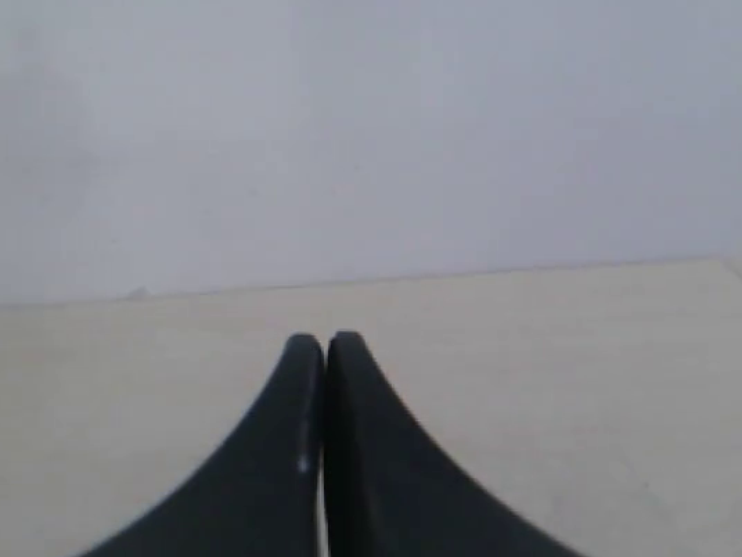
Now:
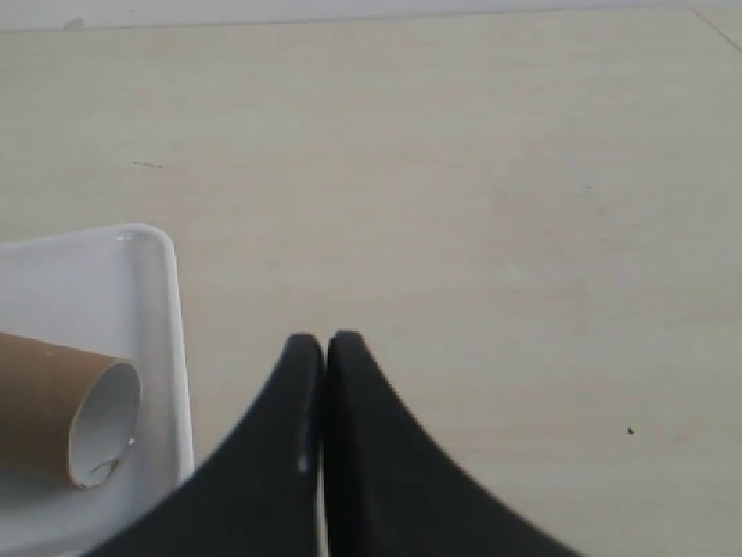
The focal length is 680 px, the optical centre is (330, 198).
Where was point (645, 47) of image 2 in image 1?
[691, 307]
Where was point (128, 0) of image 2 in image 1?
[194, 271]
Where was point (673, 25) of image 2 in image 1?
[715, 281]
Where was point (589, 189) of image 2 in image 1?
[655, 483]
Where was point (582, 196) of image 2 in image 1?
[649, 492]
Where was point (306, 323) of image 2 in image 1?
out of view
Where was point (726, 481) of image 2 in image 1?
out of view
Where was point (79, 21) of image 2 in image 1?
[149, 290]
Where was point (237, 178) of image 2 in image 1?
hidden
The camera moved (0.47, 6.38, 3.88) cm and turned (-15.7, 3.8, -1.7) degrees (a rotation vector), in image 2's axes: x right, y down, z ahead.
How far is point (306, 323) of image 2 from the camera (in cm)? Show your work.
Match in image 1: out of view, so can't triangulate
Estimated depth: about 34.8 cm
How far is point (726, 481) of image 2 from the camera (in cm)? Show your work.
Match in image 1: out of view, so can't triangulate
Estimated depth: about 27.4 cm
